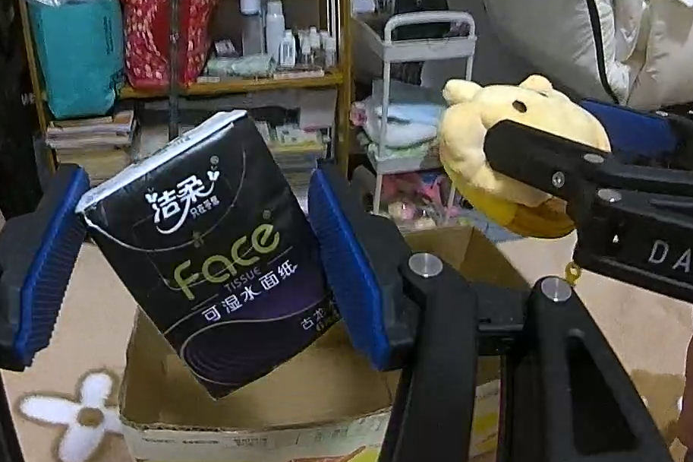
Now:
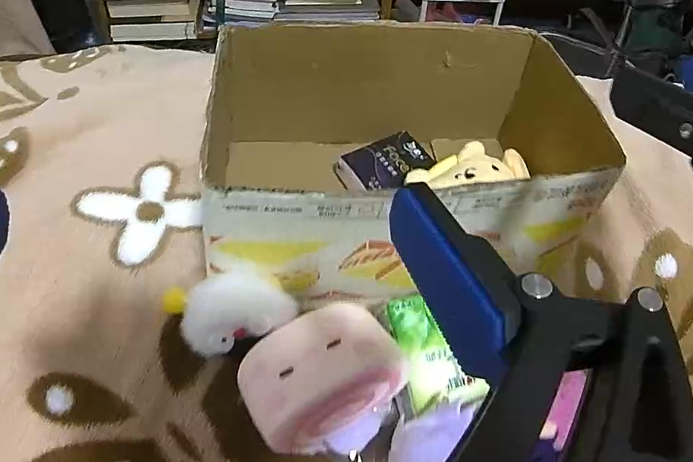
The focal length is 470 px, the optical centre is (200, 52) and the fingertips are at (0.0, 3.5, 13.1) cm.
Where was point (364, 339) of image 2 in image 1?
out of view
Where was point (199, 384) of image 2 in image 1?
out of view
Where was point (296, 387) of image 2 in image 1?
out of view
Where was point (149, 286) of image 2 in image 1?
out of view
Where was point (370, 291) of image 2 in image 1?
out of view
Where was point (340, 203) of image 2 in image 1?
[255, 436]
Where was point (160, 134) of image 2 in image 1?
[102, 343]
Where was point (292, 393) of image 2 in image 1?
out of view
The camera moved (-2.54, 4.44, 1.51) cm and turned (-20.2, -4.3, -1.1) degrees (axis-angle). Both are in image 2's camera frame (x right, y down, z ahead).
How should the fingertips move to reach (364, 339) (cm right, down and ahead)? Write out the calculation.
Same point in image 1: out of view, so can't triangulate
Depth ≈ 18.2 cm
Right of the camera ≈ 7.8 cm
Down from the camera ≈ 13.6 cm
From the fingertips = (right, down, depth) − fingertips = (7.8, 13.6, 18.2) − (0.0, 3.5, 13.1) = (7.8, 10.1, 5.1) cm
Between the fingers? no
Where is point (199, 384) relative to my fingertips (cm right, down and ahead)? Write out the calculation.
Same point in image 1: out of view, so can't triangulate
Depth ≈ 21.7 cm
Right of the camera ≈ -0.1 cm
Down from the camera ≈ 18.7 cm
From the fingertips = (right, down, depth) − fingertips = (-0.1, 18.7, 21.7) − (0.0, 3.5, 13.1) = (-0.1, 15.2, 8.6) cm
Between the fingers? no
